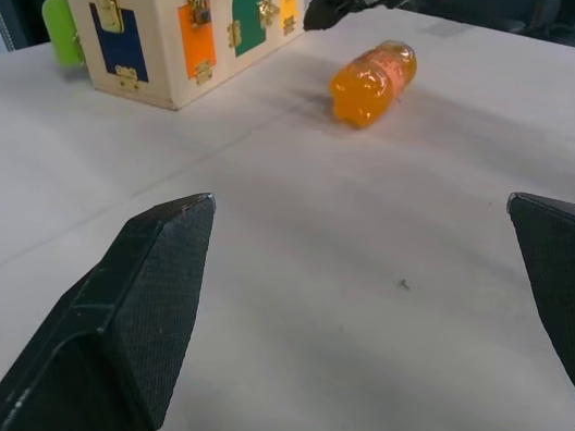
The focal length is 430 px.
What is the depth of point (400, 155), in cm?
34.3
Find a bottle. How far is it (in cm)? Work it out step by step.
Location: (372, 84)
Edge pixels: (352, 61), (393, 102)
Span in the image = √((393 − 352)² + (102 − 61)²) = 58 px
Actual span ≈ 5.0 cm
Distance from the camera = focal length × actual span ÷ span in the image = 430 × 5.0 ÷ 58 = 37.1 cm
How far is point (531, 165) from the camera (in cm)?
33.5
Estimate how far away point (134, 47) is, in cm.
37.4
